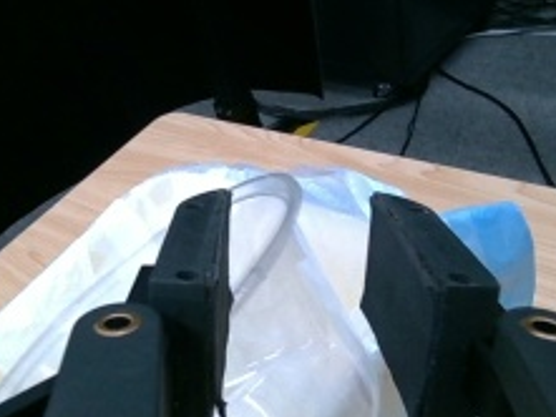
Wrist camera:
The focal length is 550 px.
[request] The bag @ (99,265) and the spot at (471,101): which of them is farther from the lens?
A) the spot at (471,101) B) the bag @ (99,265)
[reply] A
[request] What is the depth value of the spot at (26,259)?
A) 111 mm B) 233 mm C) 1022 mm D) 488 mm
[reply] D
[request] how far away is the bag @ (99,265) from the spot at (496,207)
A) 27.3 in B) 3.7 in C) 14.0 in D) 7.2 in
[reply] D
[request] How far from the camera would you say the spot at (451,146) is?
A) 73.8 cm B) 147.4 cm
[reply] B
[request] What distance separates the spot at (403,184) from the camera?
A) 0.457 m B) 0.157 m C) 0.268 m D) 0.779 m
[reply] A
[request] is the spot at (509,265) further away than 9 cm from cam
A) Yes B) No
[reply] A
